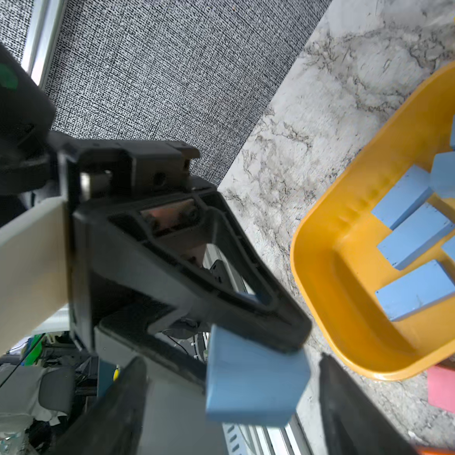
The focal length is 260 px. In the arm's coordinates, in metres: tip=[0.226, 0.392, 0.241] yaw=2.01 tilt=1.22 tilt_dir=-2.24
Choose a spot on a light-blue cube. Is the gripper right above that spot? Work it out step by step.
Light-blue cube: at (252, 382)
Going straight down, the gripper lands at: (234, 373)
Error right in the picture: about 0.011 m
Error up in the picture: about -0.003 m
Picture right, in the arm's axes = (cos(yaw), sin(yaw)) = (cos(2.01), sin(2.01)) = (-0.425, 0.905)
Picture up, in the arm's axes = (-sin(yaw), cos(yaw)) = (-0.905, -0.425)
Move = error right * picture right + error up * picture up = 0.011 * (-0.425, 0.905) + (-0.003) * (-0.905, -0.425) = (-0.002, 0.011) m
New position = tip + move = (0.226, 0.392) + (-0.002, 0.011) = (0.224, 0.403) m
Distance to move = sqrt((-0.002)^2 + 0.011^2) = 0.011 m
Lined up (within 0.02 m)? 0.011 < 0.02, so yes
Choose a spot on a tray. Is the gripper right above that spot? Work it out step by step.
Tray: at (325, 289)
Going straight down, the gripper lands at: (234, 373)
Error right in the picture: about -0.072 m, after correcting for the viewing angle (in raw pixels, the point is right of the landing spot)
Error up in the picture: about 0.086 m
Picture right, in the arm's axes = (cos(yaw), sin(yaw)) = (cos(2.01), sin(2.01)) = (-0.425, 0.905)
Picture up, in the arm's axes = (-sin(yaw), cos(yaw)) = (-0.905, -0.425)
Move = error right * picture right + error up * picture up = -0.072 * (-0.425, 0.905) + 0.086 * (-0.905, -0.425) = (-0.047, -0.102) m
New position = tip + move = (0.226, 0.392) + (-0.047, -0.102) = (0.179, 0.290) m
Distance to move = sqrt((-0.047)^2 + (-0.102)^2) = 0.112 m
Lined up (within 0.02 m)? 0.112 >= 0.02, so no
